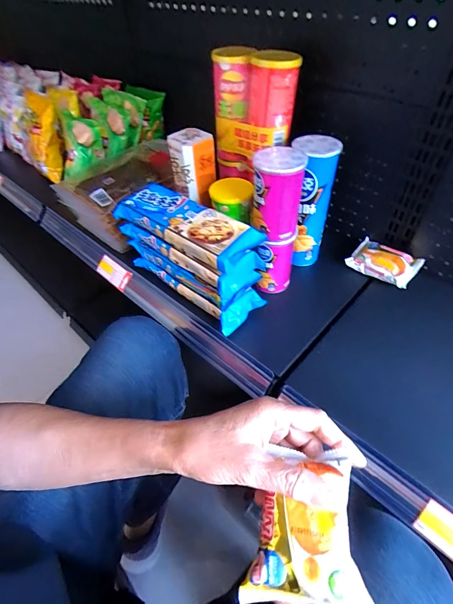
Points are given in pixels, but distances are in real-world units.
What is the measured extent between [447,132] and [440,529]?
493mm

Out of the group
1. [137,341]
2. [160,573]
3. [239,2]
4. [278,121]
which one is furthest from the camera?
[160,573]

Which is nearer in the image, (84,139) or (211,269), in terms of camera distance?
(211,269)

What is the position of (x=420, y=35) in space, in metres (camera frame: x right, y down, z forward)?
(0.245, -0.338, 0.409)

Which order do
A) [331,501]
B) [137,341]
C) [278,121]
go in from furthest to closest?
[278,121] → [137,341] → [331,501]

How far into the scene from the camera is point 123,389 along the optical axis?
42.0cm

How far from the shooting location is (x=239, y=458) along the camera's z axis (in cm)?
24.3

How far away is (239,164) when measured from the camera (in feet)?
1.891

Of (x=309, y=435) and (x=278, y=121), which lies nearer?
(x=309, y=435)

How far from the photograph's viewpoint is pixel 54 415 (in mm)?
311

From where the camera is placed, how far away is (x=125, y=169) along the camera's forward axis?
0.623 m

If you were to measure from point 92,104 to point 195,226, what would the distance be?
531 millimetres

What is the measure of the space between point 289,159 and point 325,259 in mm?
315

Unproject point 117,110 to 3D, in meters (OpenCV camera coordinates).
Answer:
(-0.242, -0.425, 0.717)

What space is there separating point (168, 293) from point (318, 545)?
0.427 meters

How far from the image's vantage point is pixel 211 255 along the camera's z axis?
0.419m

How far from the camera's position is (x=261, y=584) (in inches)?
8.88

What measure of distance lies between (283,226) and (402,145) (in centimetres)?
23.0

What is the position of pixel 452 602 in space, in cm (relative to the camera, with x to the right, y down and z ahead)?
(18.7, 25.0, 26.8)

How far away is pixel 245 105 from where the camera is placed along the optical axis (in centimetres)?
50.3

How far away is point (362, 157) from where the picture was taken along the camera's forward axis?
542 millimetres

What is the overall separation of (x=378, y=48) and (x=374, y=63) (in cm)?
1.8

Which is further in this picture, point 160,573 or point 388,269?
point 160,573
